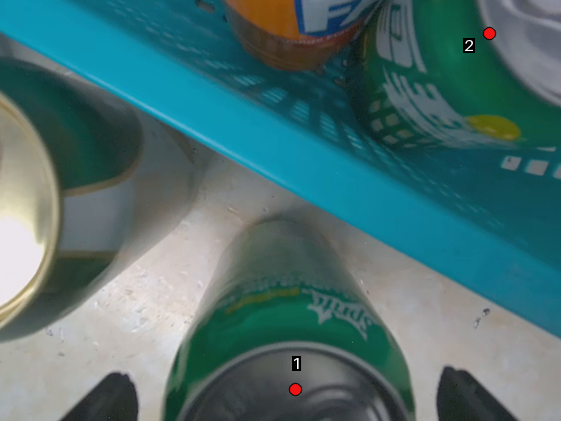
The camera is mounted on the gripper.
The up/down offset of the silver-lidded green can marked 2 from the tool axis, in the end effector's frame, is 75 mm up.
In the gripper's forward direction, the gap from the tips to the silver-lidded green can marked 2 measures 15 mm.
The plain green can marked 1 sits 13 mm from the gripper's fingertips.
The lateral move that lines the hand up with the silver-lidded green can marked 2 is 39 mm right.
